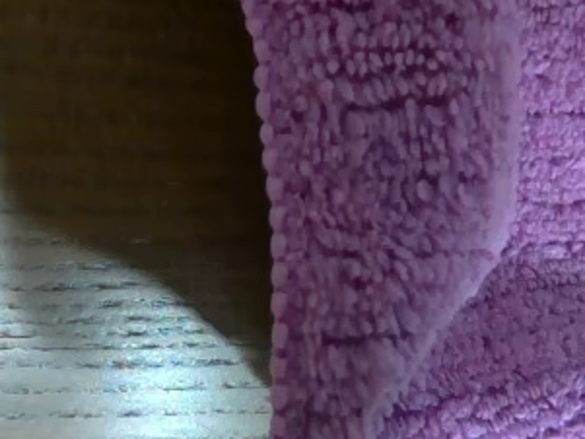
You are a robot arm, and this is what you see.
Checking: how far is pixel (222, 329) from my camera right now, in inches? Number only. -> 4.2
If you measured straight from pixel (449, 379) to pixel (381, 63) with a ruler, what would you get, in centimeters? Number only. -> 5.8
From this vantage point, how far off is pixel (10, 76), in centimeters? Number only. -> 8.3
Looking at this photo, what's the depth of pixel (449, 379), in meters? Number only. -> 0.112
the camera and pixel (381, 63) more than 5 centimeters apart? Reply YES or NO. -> YES
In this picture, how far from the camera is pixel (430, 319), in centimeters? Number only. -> 9.6
